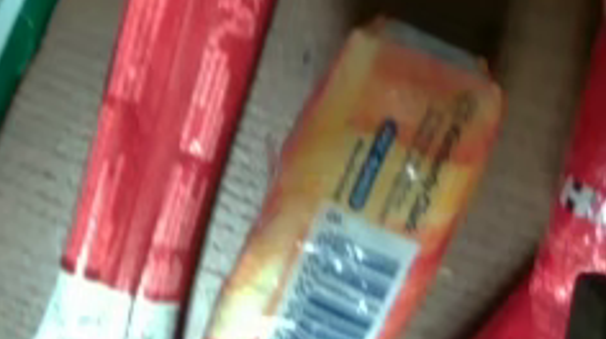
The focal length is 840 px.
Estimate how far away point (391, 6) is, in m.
0.173
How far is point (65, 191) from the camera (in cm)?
19.2
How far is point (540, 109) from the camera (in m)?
0.170
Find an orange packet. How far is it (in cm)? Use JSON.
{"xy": [383, 157], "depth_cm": 12.4}
